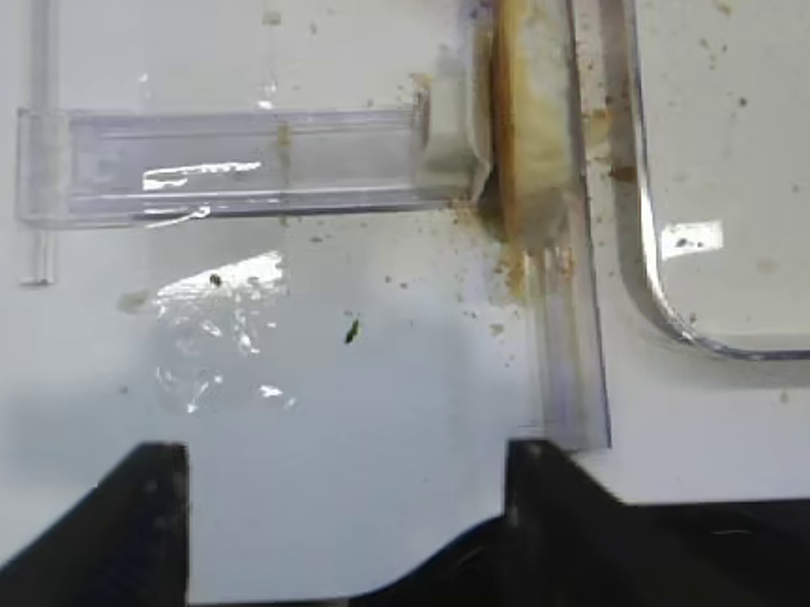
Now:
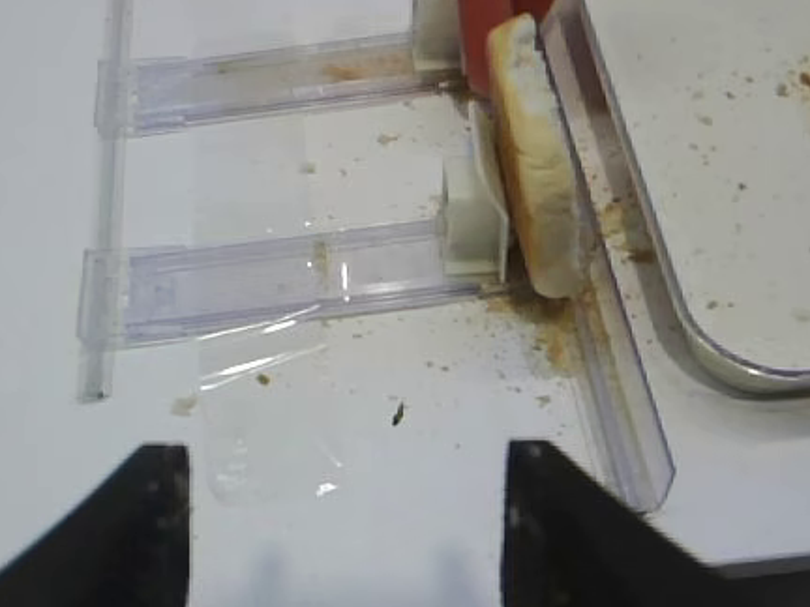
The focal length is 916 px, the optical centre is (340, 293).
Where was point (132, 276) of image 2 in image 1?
[73, 144]
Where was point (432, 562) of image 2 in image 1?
[370, 486]
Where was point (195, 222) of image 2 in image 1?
[144, 76]
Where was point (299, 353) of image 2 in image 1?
[253, 253]
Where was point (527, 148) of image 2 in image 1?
[526, 132]
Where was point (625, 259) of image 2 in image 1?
[605, 174]
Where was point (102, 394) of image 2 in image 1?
[44, 280]
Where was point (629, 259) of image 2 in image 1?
[608, 175]
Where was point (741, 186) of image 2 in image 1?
[742, 101]
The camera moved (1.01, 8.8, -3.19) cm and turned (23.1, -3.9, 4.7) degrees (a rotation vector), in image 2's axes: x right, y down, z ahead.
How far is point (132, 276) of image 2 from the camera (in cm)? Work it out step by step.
In image 1: (73, 144)
Lens distortion: small
Corrected for the turn = (73, 144) rotated by (-23.1, 3.9, -4.7) degrees = (139, 538)
Disparity in y = 538 - 276 = 262 px
Pixels from centre = 538 - 293 = 245 px
Depth = (focal length × move down - pixels from centre × move ahead) / disparity = (916 × 8.8 - 245 × (-3.19)) / 262 = (8060.8 - (-781.55)) / 262 = 8842.35 / 262 = 33.7 cm
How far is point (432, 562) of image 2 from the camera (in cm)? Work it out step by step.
In image 1: (370, 486)
Lens distortion: small
Corrected for the turn = (370, 486) rotated by (-23.1, 3.9, -4.7) degrees = (482, 930)
Disparity in y = 930 - 562 = 368 px
Pixels from centre = 930 - 293 = 637 px
Depth = (focal length × move down - pixels from centre × move ahead) / disparity = (916 × 8.8 - 637 × (-3.19)) / 368 = (8060.8 - (-2032.03)) / 368 = 10092.83 / 368 = 27.4 cm
